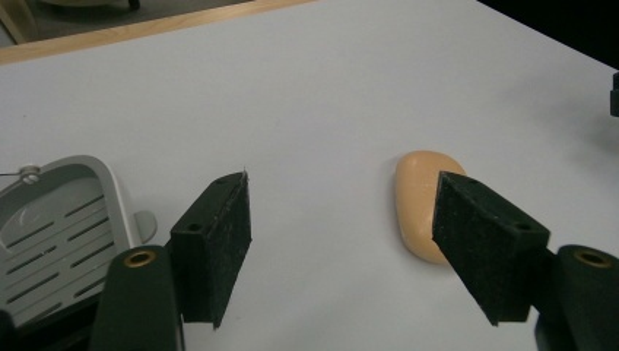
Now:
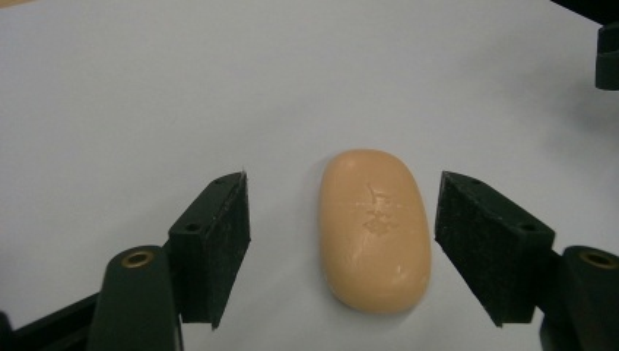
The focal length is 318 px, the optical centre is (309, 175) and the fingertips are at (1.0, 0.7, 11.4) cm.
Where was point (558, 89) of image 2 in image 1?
[582, 119]
